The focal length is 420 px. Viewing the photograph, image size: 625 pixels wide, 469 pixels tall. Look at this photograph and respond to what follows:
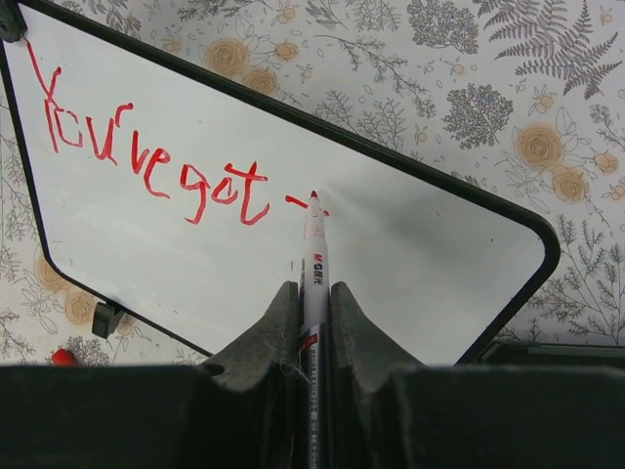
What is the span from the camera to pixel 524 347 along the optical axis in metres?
0.287

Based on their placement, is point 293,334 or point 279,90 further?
point 279,90

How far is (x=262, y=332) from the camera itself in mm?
96

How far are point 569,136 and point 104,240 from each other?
38.1 centimetres

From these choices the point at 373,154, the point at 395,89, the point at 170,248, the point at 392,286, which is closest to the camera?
the point at 373,154

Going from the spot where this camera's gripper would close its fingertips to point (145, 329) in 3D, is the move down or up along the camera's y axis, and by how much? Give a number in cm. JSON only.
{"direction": "down", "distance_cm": 5.9}

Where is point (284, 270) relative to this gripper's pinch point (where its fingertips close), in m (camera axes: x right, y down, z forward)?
(-0.017, 0.000, 0.093)

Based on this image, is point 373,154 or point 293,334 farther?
point 373,154

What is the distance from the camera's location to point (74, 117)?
0.776ft

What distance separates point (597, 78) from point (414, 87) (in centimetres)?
16.1

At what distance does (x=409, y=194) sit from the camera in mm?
188

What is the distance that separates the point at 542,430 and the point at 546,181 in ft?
1.238

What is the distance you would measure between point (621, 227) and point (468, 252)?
0.794 ft

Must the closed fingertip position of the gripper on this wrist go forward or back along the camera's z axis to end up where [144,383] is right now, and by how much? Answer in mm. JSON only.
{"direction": "back", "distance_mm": 117}

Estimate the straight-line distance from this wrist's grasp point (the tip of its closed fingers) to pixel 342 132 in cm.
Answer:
7.5

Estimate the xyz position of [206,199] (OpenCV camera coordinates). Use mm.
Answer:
(-58, -19, 234)

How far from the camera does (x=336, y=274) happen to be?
9.01 inches

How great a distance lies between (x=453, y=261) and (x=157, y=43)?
346mm

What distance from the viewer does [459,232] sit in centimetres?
18.8

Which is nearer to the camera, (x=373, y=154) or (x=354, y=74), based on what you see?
(x=373, y=154)

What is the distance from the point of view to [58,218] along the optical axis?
0.969ft

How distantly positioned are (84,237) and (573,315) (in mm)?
378

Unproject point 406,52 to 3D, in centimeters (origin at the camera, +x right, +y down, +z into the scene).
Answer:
(8.5, -16.4, 38.0)

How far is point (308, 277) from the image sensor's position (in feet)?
0.458

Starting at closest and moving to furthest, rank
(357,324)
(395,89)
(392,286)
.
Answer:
(357,324) → (392,286) → (395,89)

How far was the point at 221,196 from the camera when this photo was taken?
0.749 feet

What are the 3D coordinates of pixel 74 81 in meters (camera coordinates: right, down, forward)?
(-0.125, -0.080, 0.222)
